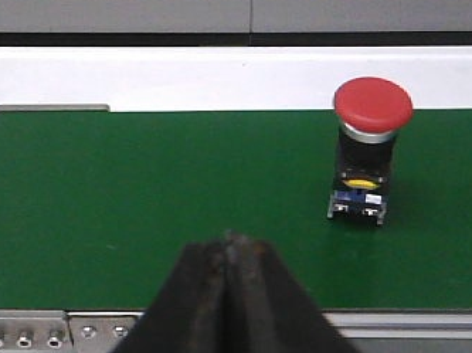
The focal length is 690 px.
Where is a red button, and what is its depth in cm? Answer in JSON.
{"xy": [372, 104], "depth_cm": 34.4}
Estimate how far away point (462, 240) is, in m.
0.367
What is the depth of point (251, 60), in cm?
60.2
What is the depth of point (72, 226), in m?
0.379
